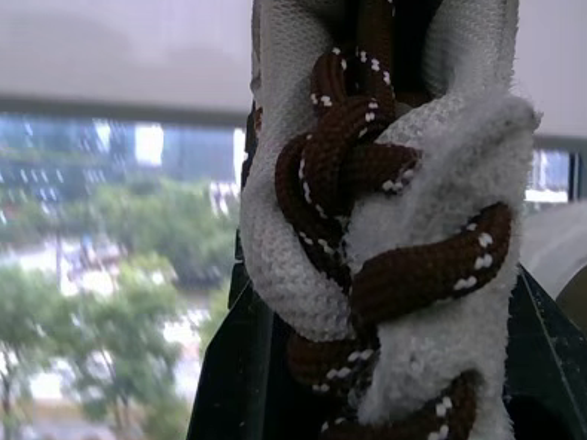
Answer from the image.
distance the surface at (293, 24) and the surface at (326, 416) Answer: ~2 inches
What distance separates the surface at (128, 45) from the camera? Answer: ~33 inches
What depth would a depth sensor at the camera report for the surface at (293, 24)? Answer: ~3 inches
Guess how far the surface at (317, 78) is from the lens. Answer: ~3 inches
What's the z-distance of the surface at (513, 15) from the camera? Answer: ~3 inches
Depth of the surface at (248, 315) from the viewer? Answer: ~3 inches
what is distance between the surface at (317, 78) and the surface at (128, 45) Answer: ~33 inches
